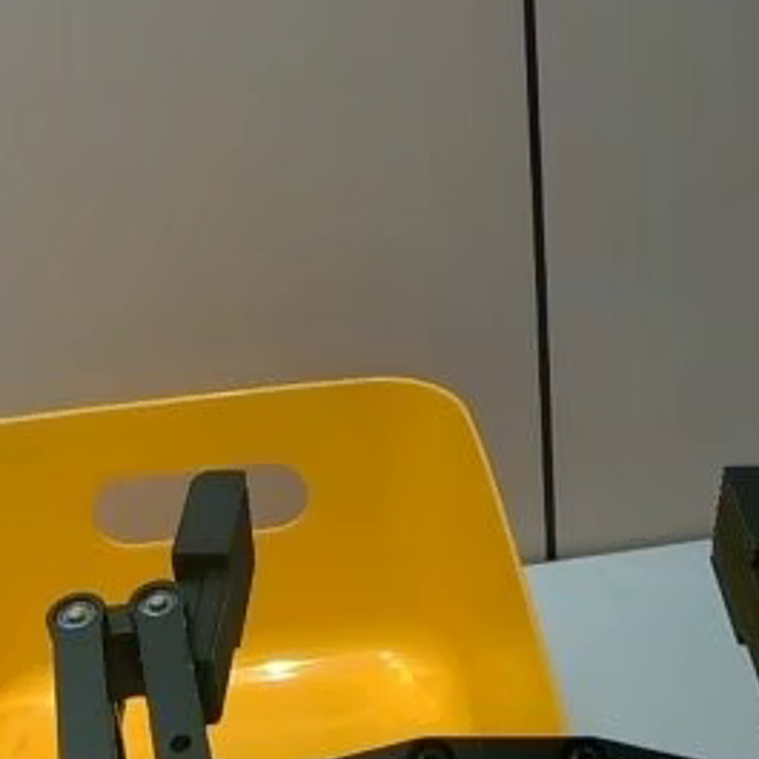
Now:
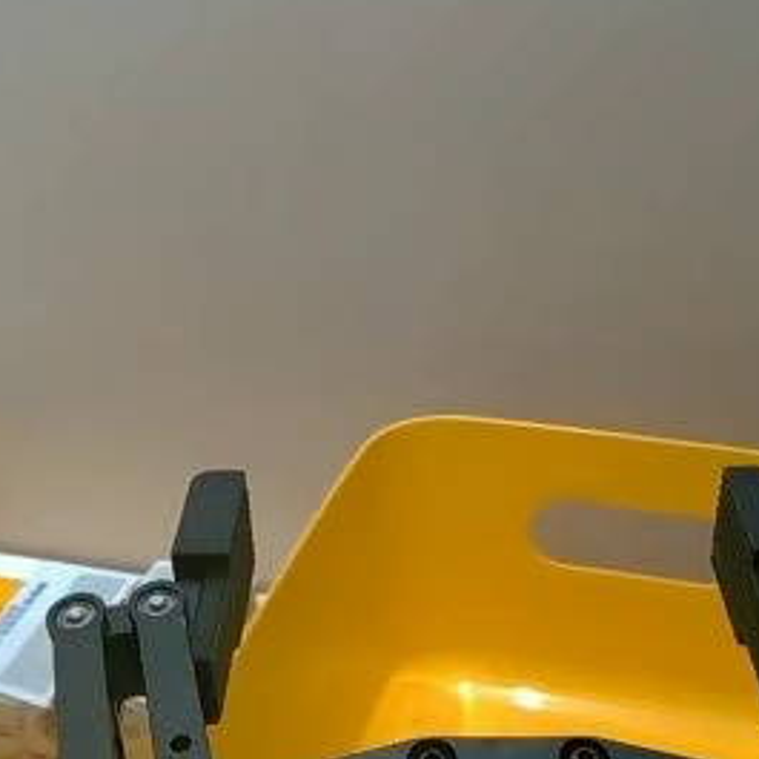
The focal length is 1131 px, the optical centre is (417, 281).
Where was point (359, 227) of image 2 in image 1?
out of view
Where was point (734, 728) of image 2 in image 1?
[341, 659]
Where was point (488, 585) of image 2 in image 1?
[65, 586]
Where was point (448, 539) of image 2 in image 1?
[9, 550]
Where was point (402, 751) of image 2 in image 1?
on the gripper
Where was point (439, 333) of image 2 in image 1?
out of view
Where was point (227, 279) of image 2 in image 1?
out of view
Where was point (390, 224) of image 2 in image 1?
out of view
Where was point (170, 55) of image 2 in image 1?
out of view
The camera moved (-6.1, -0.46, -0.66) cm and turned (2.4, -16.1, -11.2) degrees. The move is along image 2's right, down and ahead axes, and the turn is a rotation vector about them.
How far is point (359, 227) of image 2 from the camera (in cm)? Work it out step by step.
In image 1: out of view, so can't triangulate
Depth ≈ 44.8 cm
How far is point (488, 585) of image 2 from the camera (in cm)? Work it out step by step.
In image 1: (65, 586)
Lens distortion: small
Without the rotation = (65, 586) rotated by (-2.4, 16.1, 11.2) degrees = (336, 579)
Parallax in x = 336 − 488 = -152 px
Pixels from centre = 336 − 417 = -81 px
Depth = (focal length × move right − pixels from centre × move ahead) / parallax = (1131 × (-6.1) − (-81) × (-0.66)) / (-152) = (-6899.1 − 53.46) / (-152) = -6952.56 / (-152) = 45.7 cm
